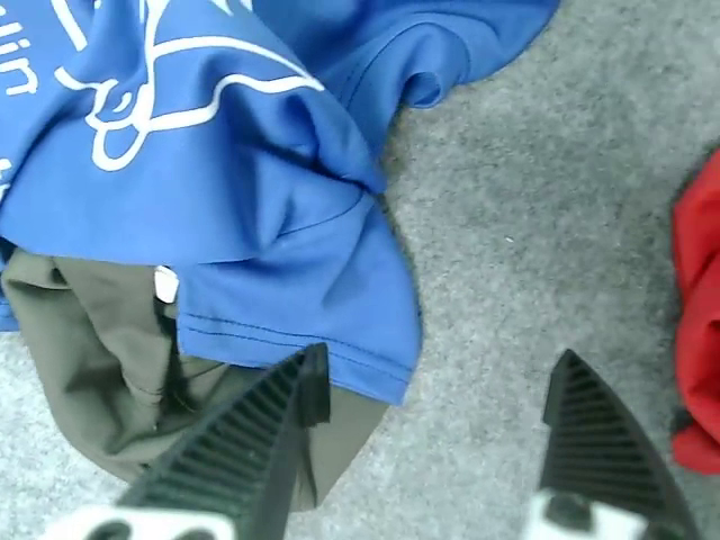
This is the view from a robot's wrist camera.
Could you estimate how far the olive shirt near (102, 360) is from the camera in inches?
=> 8.3 in.
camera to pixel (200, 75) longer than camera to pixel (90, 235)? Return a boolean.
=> False
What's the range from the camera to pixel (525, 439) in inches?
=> 9.3 in.
